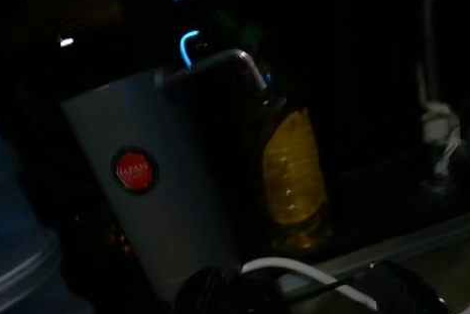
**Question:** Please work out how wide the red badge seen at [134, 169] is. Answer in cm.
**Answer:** 3.6

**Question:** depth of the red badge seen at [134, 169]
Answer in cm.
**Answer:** 37.7

